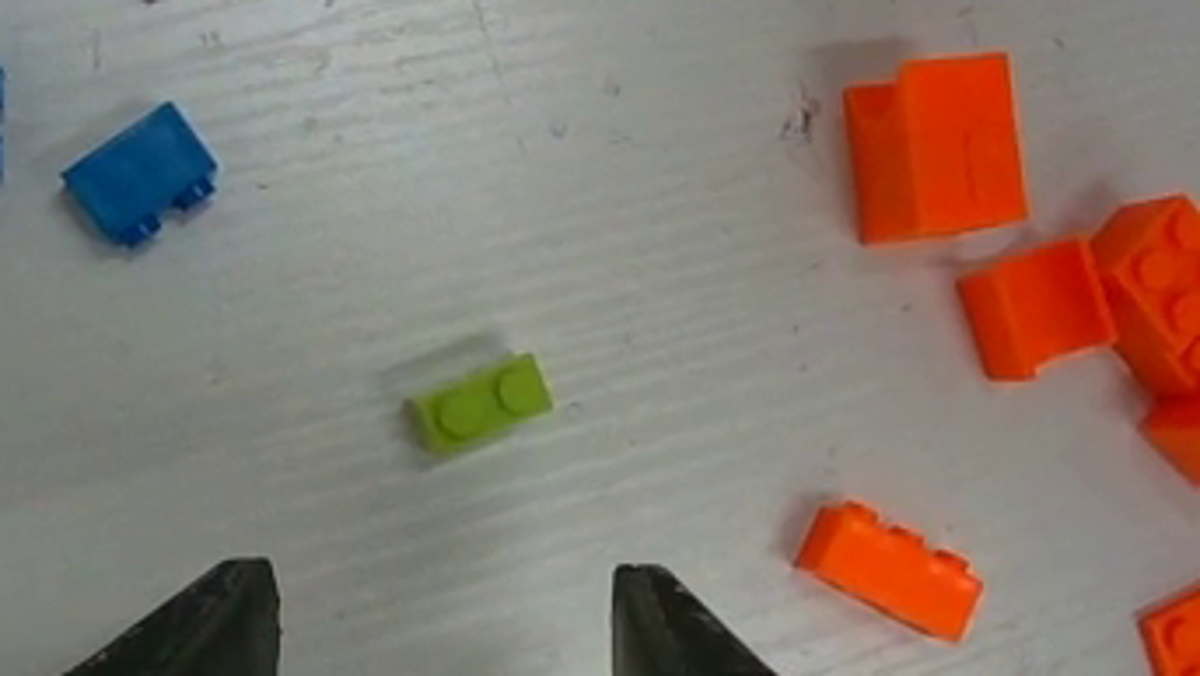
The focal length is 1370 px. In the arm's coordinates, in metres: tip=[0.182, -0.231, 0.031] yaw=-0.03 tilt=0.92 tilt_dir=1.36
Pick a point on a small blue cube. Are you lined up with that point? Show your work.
Small blue cube: pixel (152, 169)
Going straight down, the gripper lands at: (418, 572)
Error right in the picture ~ -0.033 m
Error up in the picture ~ 0.049 m
Picture right, in the arm's axes = (cos(yaw), sin(yaw)) = (cos(-0.03), sin(-0.03)) = (1.000, -0.030)
Picture up, in the arm's axes = (-sin(yaw), cos(yaw)) = (0.030, 1.000)
Move = error right * picture right + error up * picture up = -0.033 * (1.000, -0.030) + 0.049 * (0.030, 1.000) = (-0.032, 0.050) m
New position = tip + move = (0.182, -0.231) + (-0.032, 0.050) = (0.150, -0.181) m
Distance to move = sqrt((-0.032)**2 + 0.050**2) = 0.059 m
Lined up (within 0.02 m)? 0.059 >= 0.02, so no
